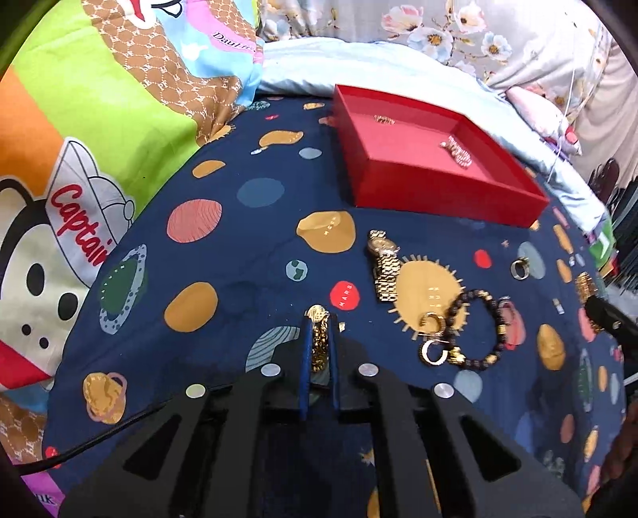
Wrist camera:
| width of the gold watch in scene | 2.0 centimeters. |
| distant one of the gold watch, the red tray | The red tray. |
